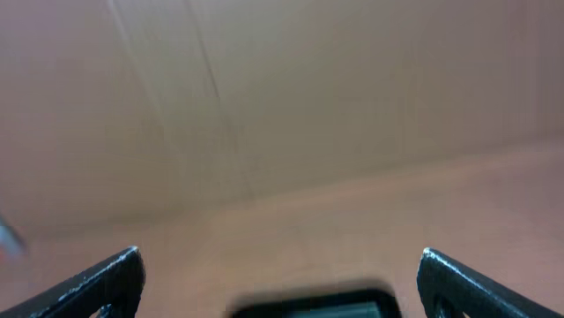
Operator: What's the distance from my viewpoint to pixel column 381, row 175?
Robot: 0.614 meters or so.
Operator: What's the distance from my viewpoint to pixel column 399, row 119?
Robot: 0.576 meters or so.
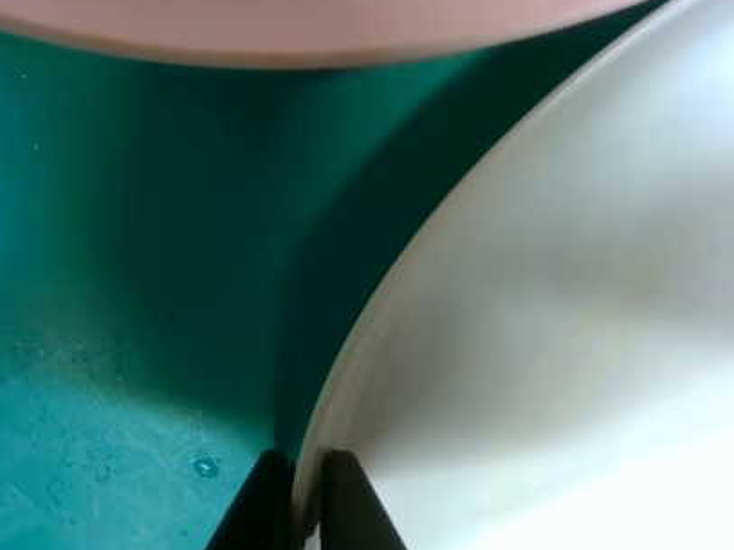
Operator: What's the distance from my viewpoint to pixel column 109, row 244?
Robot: 0.081 meters or so.
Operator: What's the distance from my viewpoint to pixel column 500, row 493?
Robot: 0.108 meters or so.
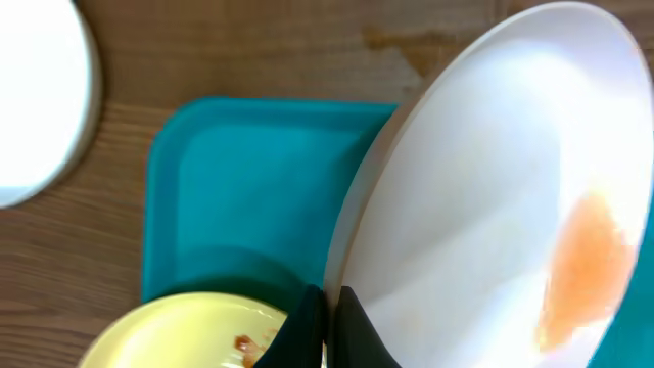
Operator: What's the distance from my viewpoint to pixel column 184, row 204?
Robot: 0.232 meters or so.
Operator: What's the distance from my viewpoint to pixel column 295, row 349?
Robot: 0.060 meters or so.
